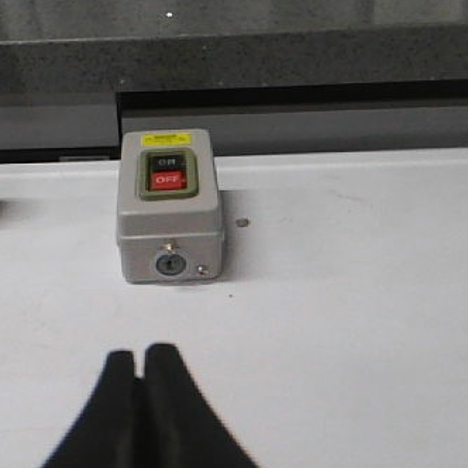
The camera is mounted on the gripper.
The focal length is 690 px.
Question: What is the depth value of the grey control box?
Answer: 14.8 inches

Question: How wide do my fingers need to spread to hold the grey control box?
Answer: 2.2 inches

